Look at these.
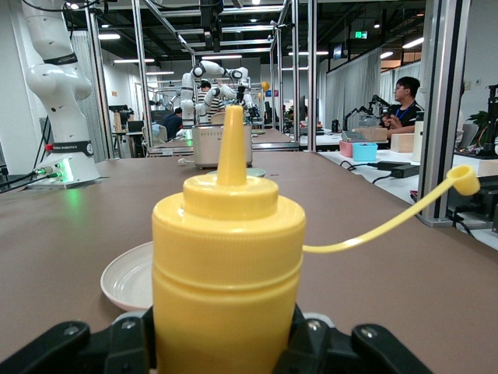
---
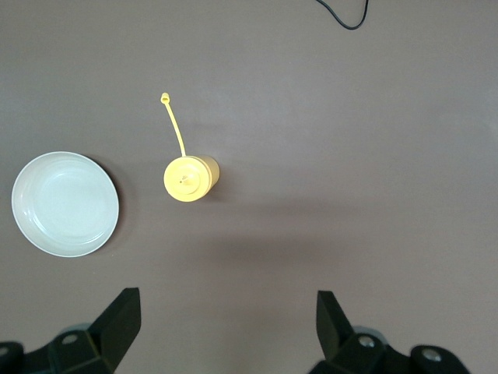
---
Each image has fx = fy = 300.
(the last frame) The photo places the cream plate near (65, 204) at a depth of 571mm.
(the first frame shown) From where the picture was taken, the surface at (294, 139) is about 2541mm away.
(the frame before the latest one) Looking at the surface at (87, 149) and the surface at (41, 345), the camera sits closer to the surface at (41, 345).
